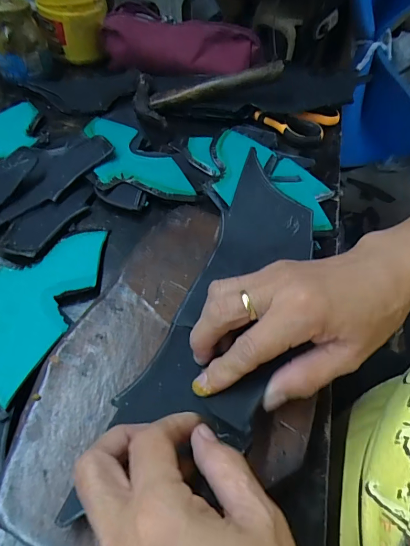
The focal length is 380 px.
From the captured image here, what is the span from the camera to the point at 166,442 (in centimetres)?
18.0

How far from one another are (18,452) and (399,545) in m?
0.21

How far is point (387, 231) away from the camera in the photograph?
0.27 m

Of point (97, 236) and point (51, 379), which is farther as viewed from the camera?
point (97, 236)

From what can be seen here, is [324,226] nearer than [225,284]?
No

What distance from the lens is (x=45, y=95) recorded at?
504mm

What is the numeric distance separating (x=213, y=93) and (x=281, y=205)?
20.7cm

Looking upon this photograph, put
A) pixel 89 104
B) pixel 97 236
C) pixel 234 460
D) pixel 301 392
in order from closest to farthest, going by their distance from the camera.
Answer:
pixel 234 460
pixel 301 392
pixel 97 236
pixel 89 104

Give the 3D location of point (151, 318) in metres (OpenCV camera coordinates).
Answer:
(-0.040, 0.034, 0.288)

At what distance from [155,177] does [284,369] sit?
250 mm

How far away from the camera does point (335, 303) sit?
22.1 cm

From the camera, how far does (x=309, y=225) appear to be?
34.0 centimetres

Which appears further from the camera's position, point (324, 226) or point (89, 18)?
point (89, 18)

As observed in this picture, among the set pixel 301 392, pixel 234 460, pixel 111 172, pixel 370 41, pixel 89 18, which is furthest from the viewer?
pixel 370 41

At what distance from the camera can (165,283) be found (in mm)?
310

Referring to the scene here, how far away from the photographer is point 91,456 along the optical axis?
179 millimetres

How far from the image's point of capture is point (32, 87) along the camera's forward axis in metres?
0.51

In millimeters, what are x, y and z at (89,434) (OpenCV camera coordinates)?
(-70, 98, 234)

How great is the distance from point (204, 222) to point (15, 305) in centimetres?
17.3

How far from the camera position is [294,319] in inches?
8.62

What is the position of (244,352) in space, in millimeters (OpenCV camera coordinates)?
(24, 47, 230)

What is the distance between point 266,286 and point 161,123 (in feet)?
1.03

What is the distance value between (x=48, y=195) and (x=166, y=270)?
150mm
